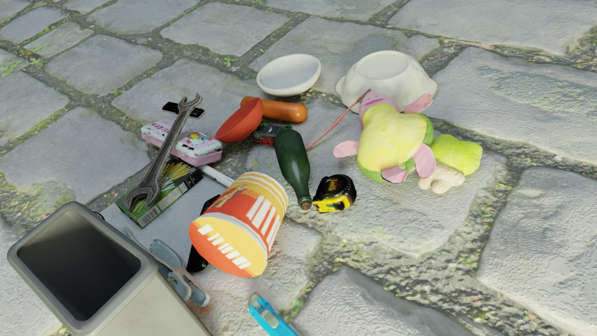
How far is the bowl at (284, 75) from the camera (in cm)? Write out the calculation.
Opposite edges: (256, 81), (321, 67)
Real size ≈ 15.2 cm
Size in pixels = sqrt((321 - 256)^2 + (81 - 67)^2) = 66 px
Focal length ≈ 430 px
Distance = focal length * real size / size in pixels = 430 * 15.2 / 66 = 99.0 cm
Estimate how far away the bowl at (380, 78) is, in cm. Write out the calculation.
Opposite edges: (337, 82), (438, 89)
Real size ≈ 20.9 cm
Size in pixels = sqrt((438 - 337)^2 + (89 - 82)^2) = 101 px
Distance = focal length * real size / size in pixels = 430 * 20.9 / 101 = 89.0 cm
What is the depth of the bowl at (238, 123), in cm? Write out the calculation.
Opposite edges: (217, 139), (260, 99)
Real size ≈ 12.0 cm
Size in pixels = sqrt((260 - 217)^2 + (139 - 99)^2) = 59 px
Distance = focal length * real size / size in pixels = 430 * 12.0 / 59 = 87.5 cm
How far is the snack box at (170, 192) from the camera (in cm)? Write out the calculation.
Opposite edges: (128, 217), (191, 165)
Real size ≈ 15.5 cm
Size in pixels = sqrt((191 - 128)^2 + (217 - 165)^2) = 82 px
Distance = focal length * real size / size in pixels = 430 * 15.5 / 82 = 81.3 cm
